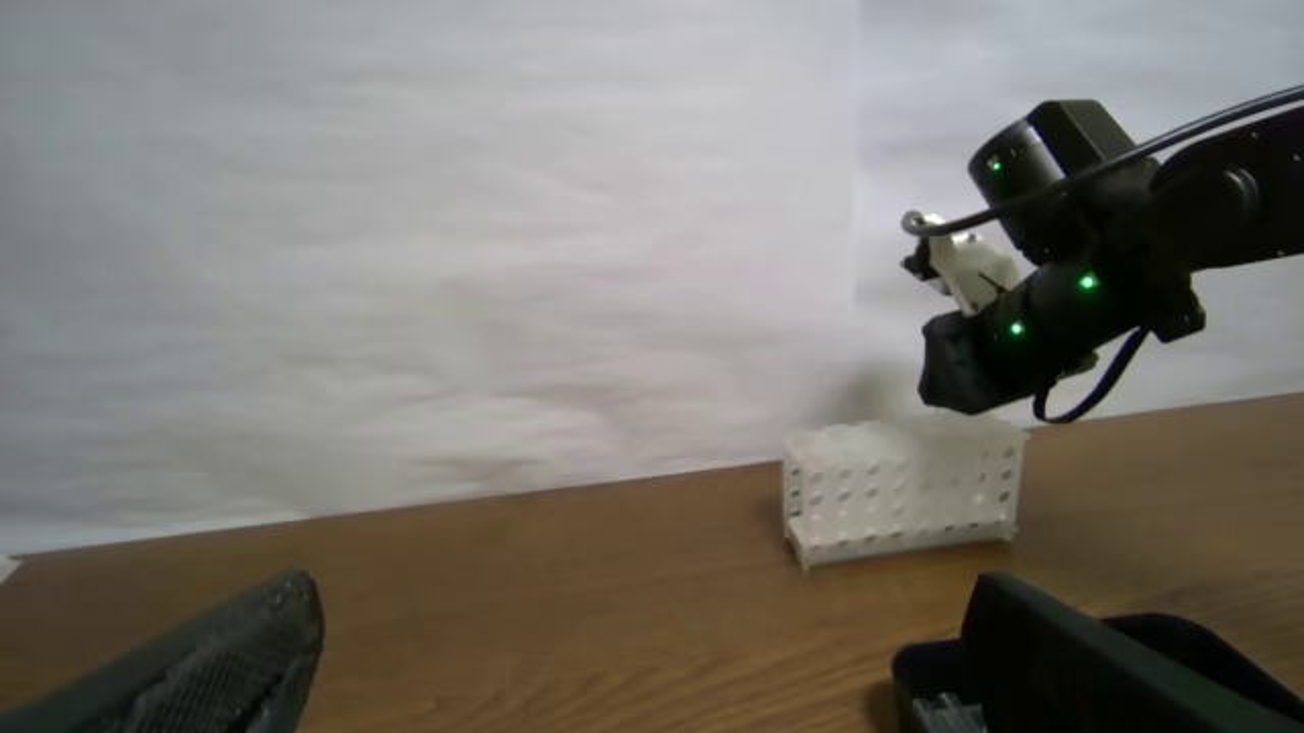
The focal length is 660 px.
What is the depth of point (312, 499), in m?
0.641
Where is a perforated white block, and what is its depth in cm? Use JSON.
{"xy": [903, 485], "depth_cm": 50.8}
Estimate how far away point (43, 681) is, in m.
0.463
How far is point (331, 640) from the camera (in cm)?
48.1
